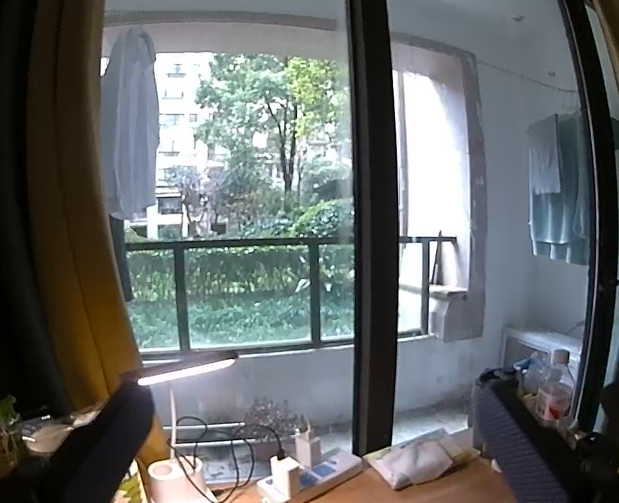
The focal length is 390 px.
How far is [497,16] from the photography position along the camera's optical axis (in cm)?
94.6

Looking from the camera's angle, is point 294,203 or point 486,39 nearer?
point 294,203

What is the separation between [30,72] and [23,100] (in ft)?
0.132

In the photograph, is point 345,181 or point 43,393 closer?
point 43,393

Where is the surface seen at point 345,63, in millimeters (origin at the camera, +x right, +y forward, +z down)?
(81, 806, -423)

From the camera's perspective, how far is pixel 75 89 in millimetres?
426

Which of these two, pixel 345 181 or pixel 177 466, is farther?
pixel 345 181

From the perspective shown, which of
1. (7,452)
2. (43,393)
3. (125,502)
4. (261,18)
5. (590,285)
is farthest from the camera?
(590,285)

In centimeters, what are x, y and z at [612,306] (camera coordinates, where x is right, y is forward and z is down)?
(97.5, 97.3, 15.9)

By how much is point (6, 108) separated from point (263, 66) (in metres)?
0.538

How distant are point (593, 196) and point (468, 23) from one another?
65.6 centimetres

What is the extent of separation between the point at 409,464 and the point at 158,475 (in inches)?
16.79

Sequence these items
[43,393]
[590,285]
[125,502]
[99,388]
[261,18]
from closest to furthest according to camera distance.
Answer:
[125,502] → [43,393] → [99,388] → [261,18] → [590,285]

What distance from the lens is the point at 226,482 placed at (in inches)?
23.48

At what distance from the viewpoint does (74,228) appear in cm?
46.0

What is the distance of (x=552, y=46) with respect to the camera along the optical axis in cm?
100.9

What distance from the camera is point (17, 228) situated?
423mm

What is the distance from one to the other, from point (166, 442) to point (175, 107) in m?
0.644

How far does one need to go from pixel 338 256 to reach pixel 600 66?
3.828 feet

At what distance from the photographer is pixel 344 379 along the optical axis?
87.3 cm

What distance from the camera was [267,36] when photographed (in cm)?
77.3

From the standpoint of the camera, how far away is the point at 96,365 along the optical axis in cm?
48.7

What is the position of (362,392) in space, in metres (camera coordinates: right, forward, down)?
(0.112, 0.780, 0.294)
